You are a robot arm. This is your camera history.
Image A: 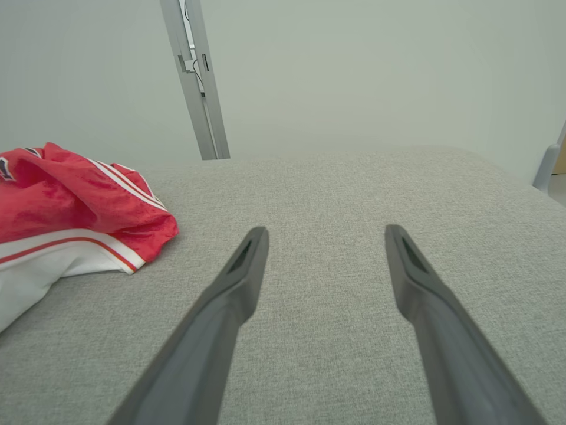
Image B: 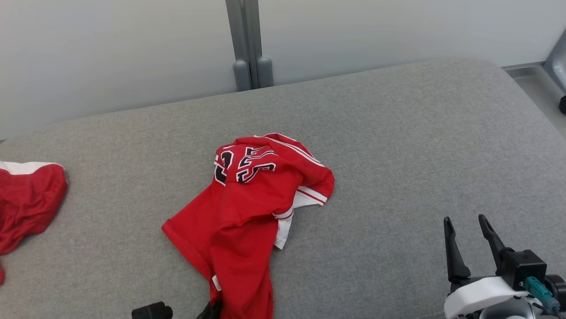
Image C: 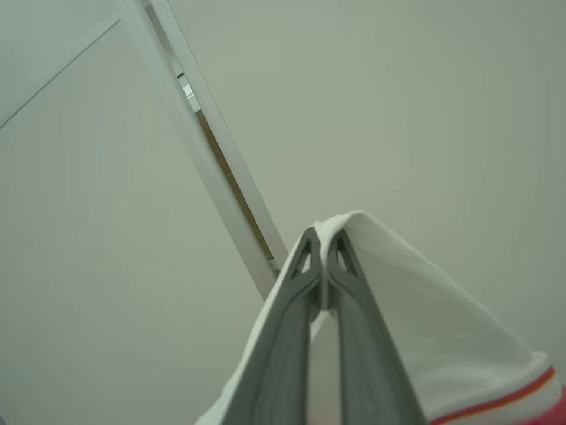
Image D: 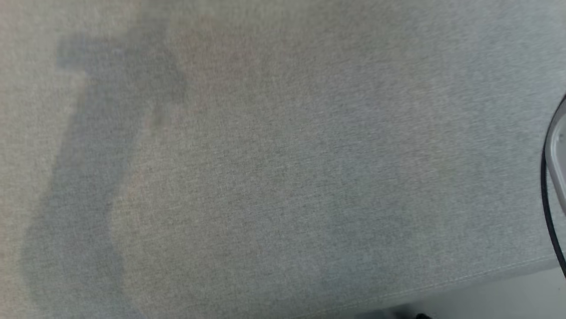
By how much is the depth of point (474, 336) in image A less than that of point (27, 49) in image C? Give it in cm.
52.5
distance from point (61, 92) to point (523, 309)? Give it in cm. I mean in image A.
95.4
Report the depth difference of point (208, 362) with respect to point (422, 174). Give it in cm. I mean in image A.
-33.2
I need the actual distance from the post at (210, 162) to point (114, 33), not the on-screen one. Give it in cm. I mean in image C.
28.8
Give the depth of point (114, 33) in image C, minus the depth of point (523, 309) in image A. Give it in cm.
33.3
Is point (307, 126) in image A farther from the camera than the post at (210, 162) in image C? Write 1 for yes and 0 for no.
1
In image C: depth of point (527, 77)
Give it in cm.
36.5
